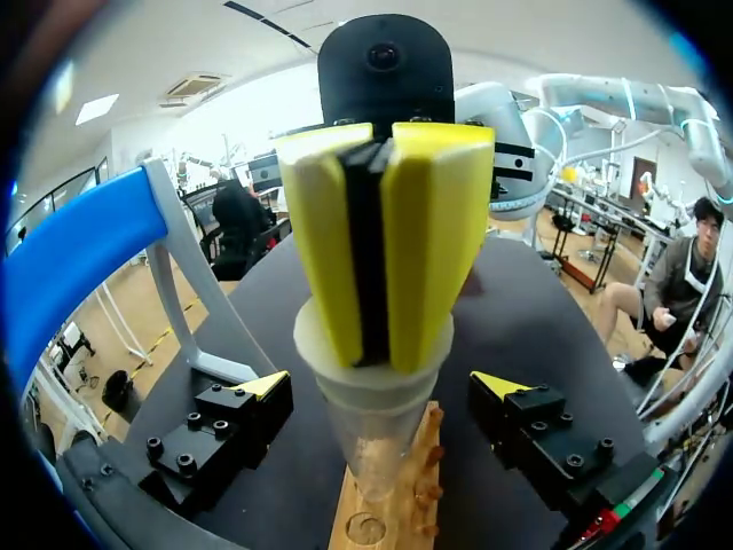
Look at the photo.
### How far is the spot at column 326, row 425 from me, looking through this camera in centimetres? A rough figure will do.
22 centimetres

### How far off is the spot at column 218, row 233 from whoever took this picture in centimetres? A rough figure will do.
112 centimetres

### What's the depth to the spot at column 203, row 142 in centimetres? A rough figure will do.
291 centimetres

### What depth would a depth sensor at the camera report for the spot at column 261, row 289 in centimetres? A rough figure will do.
44 centimetres

